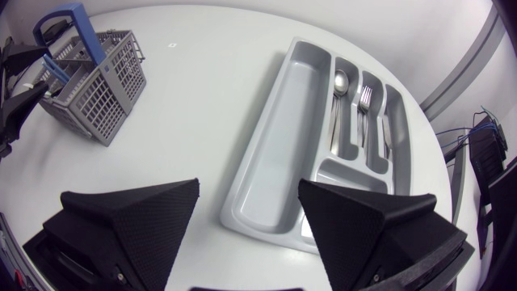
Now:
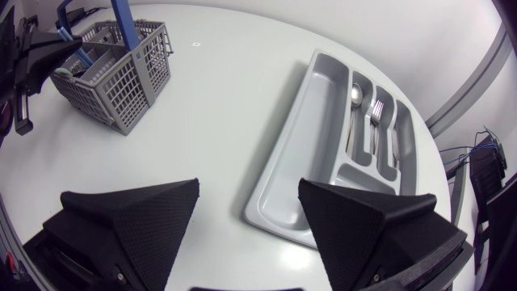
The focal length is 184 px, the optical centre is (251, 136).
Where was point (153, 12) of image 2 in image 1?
[129, 17]
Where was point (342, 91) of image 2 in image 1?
[324, 79]
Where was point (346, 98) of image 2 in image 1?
[328, 86]
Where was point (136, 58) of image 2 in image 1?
[105, 71]
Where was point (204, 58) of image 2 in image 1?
[180, 59]
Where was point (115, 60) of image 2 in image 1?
[87, 75]
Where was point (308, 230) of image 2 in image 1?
[291, 232]
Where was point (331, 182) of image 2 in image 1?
[311, 180]
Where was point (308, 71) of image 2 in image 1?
[285, 61]
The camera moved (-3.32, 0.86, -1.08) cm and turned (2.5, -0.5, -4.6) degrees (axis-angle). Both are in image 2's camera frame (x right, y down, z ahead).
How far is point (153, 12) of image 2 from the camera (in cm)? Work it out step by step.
Same point in image 1: (129, 17)
Lens distortion: too large to triangulate
Depth ~ 47.6 cm
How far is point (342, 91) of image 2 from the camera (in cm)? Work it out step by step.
Same point in image 1: (324, 79)
Lens distortion: too large to triangulate
Depth ~ 32.2 cm
